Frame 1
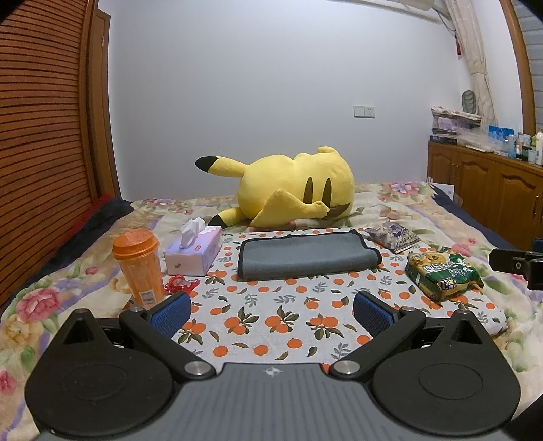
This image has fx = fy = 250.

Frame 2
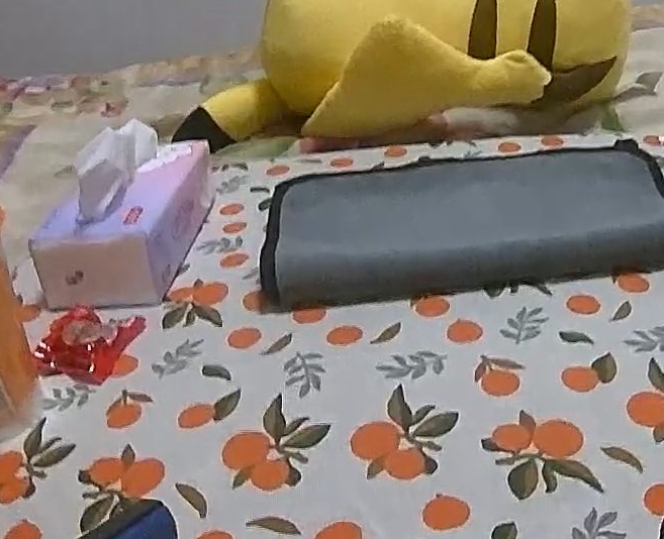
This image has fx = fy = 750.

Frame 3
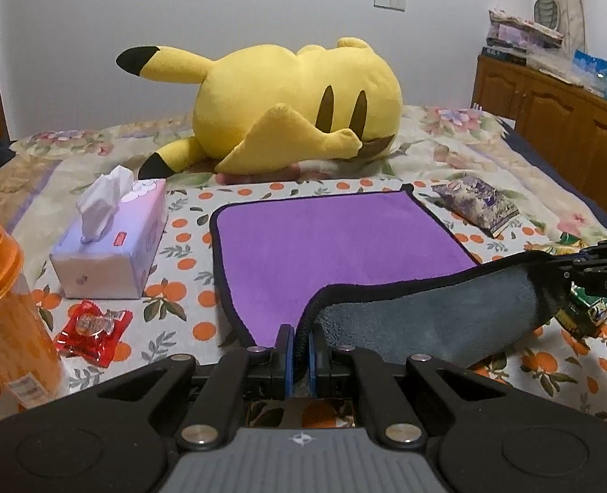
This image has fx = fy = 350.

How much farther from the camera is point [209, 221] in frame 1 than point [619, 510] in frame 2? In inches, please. 23.8
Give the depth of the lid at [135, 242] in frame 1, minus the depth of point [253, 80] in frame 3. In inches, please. -6.3
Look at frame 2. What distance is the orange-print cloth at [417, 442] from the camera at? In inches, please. 14.3
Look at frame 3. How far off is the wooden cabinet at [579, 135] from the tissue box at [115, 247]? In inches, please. 64.2
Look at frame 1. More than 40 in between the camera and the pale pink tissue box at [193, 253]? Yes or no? No.
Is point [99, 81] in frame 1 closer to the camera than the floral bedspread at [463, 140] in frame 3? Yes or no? No.
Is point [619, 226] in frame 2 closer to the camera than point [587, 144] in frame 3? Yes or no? Yes.
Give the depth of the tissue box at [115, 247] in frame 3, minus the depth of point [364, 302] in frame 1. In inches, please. 6.2
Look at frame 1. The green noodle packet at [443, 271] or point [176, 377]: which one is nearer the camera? point [176, 377]
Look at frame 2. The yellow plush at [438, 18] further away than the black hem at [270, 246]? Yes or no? Yes.
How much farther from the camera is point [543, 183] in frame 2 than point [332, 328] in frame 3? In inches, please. 16.2
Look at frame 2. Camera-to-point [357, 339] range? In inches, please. 17.5
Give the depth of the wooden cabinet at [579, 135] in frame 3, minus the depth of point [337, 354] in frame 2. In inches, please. 24.9
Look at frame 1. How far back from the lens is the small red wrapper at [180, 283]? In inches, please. 18.5
